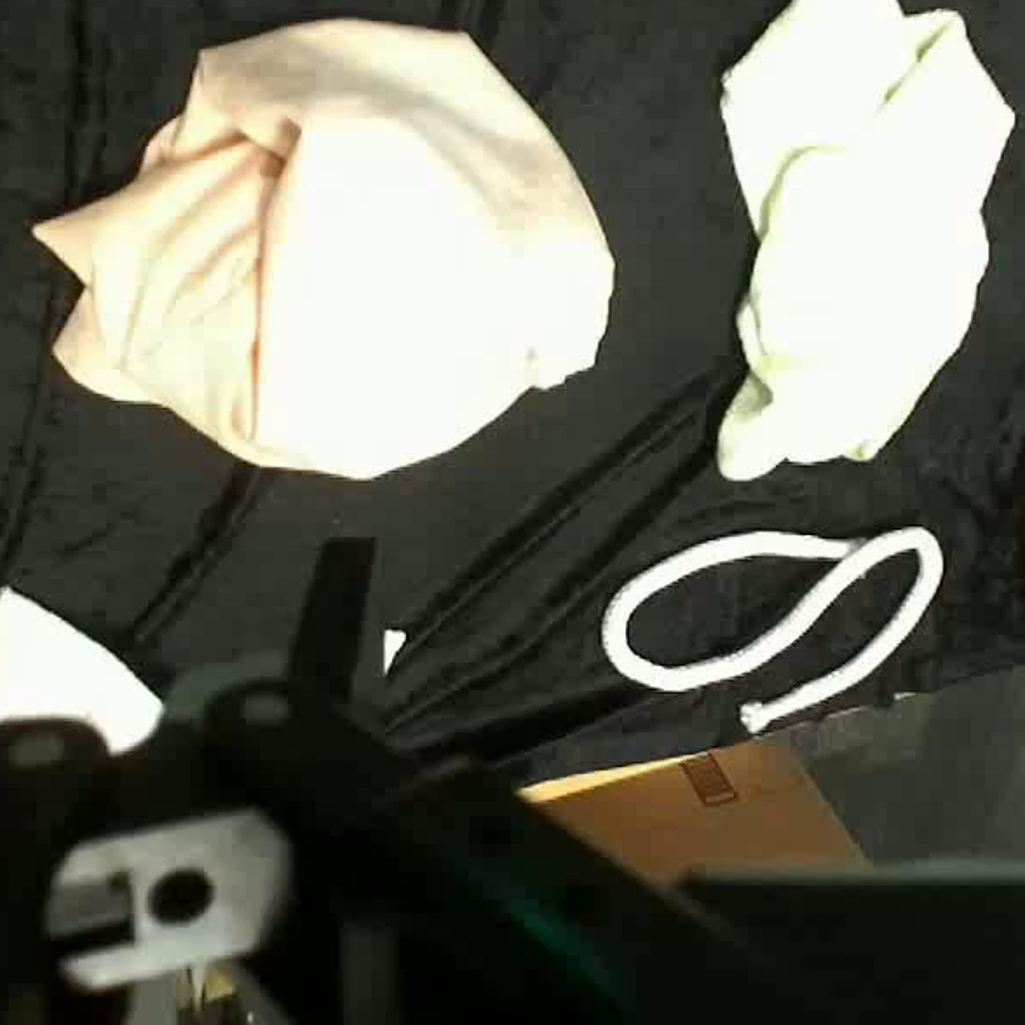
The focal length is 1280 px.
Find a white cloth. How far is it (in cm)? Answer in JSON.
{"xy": [867, 112], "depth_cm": 60.5}
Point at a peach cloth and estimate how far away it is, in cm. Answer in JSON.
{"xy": [339, 264], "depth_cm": 52.5}
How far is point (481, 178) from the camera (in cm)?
53.3
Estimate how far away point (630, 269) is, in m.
0.656
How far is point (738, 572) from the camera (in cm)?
80.0
